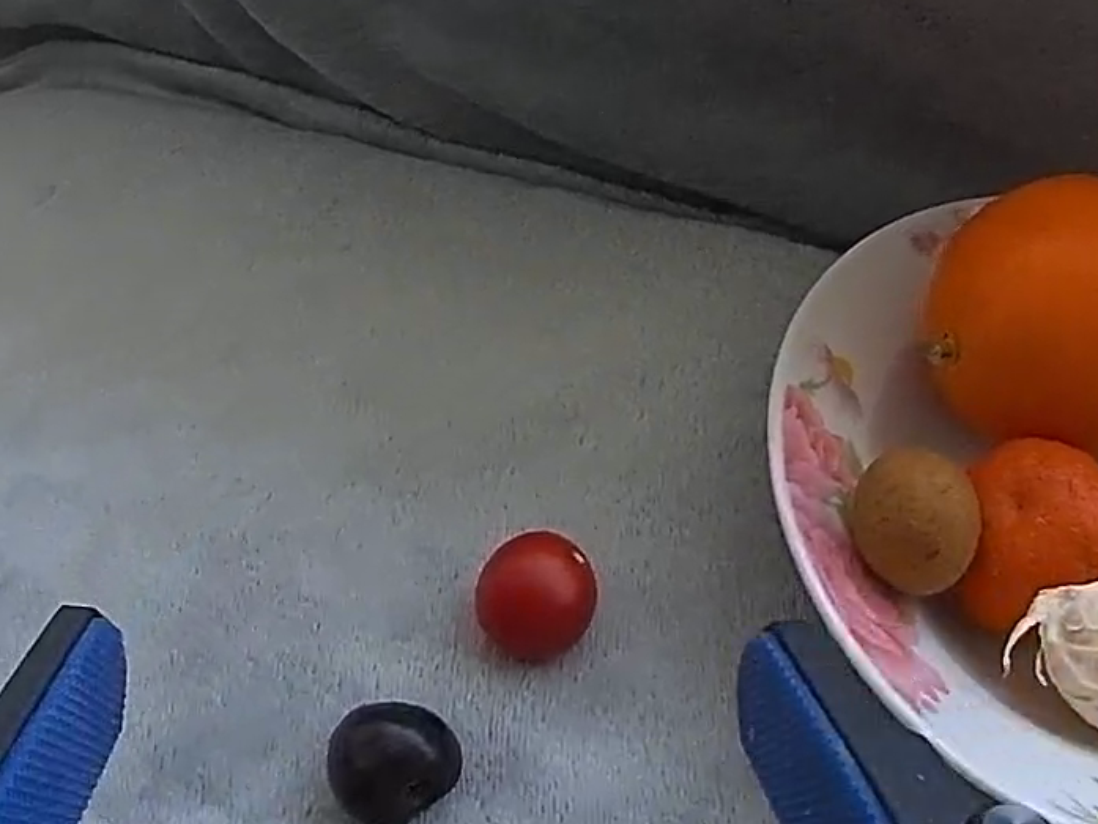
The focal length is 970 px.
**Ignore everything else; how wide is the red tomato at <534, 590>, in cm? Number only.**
2.5

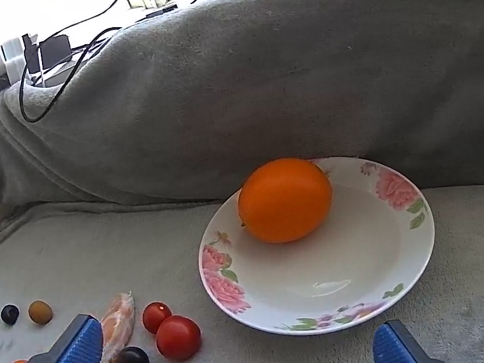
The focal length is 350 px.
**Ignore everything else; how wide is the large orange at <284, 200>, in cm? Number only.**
7.3

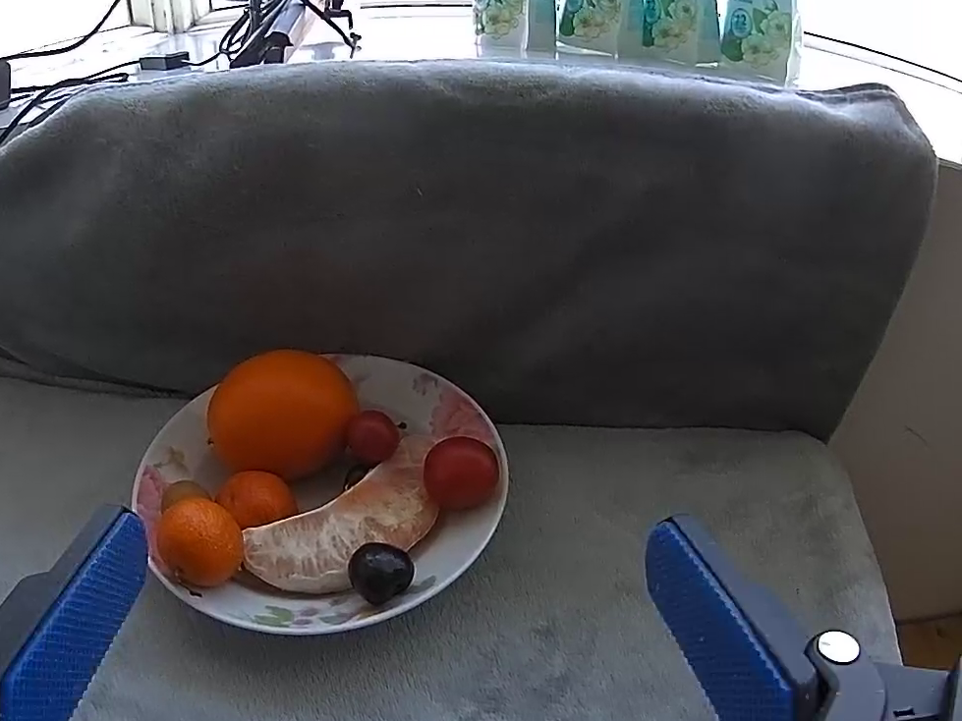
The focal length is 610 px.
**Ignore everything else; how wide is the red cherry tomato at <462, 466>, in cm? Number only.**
3.3

